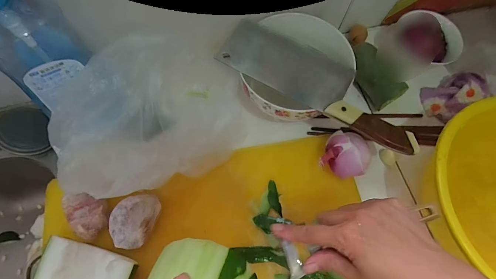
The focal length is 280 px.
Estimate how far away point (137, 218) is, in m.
0.342
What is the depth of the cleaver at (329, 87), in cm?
40.2
